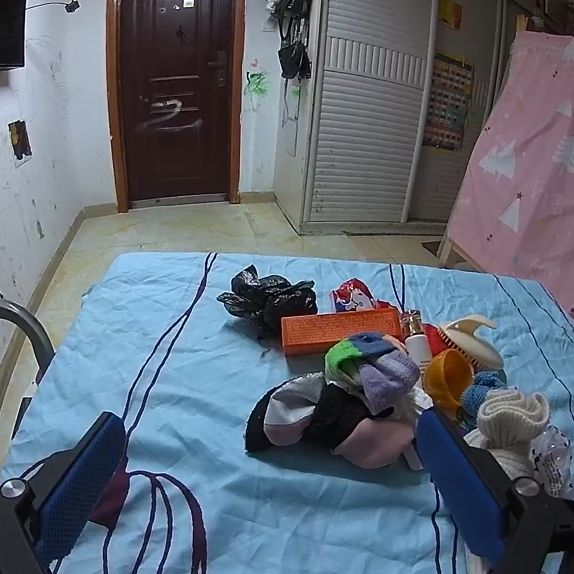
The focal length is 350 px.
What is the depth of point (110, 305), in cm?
30.8
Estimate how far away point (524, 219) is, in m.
1.21
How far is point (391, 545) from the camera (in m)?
0.16
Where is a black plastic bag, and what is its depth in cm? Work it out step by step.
Position in the image: (258, 299)
Opposite edges: (230, 292), (311, 314)
Span in the image = sqrt((311 - 230)^2 + (314 - 292)^2) = 84 px
True span ≈ 7.2 cm
Depth = focal length * true span / span in the image = 350 * 7.2 / 84 = 30.0 cm
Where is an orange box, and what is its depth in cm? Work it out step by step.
Position in the image: (315, 332)
Opposite edges: (282, 336), (400, 326)
Span in the image = sqrt((400 - 282)^2 + (336 - 326)^2) = 118 px
True span ≈ 9.1 cm
Depth = focal length * true span / span in the image = 350 * 9.1 / 118 = 27.0 cm
